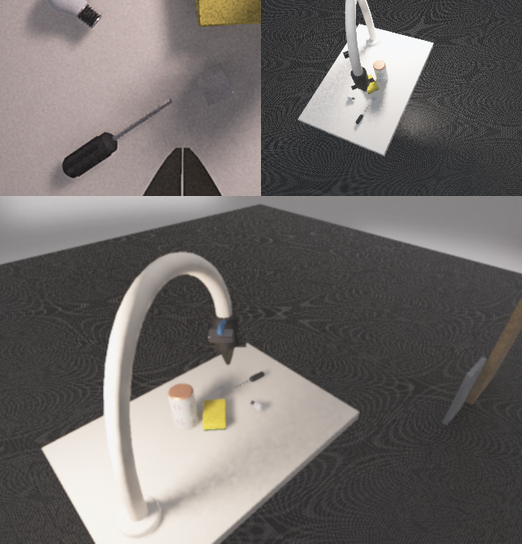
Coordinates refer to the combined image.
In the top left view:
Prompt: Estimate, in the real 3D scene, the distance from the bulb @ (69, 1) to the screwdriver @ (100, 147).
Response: 12.5 centimetres

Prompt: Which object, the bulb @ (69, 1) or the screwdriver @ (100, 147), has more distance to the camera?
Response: the screwdriver

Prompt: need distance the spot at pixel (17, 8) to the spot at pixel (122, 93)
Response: 10.7 centimetres

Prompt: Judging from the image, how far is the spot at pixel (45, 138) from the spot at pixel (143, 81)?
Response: 10.7 centimetres

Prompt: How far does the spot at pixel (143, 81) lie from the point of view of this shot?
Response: 29.6 centimetres

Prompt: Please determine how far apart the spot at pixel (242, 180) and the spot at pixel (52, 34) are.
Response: 21.6 centimetres

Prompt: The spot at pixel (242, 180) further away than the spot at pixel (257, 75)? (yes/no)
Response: yes

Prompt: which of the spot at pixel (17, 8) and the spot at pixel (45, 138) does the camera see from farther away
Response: the spot at pixel (45, 138)

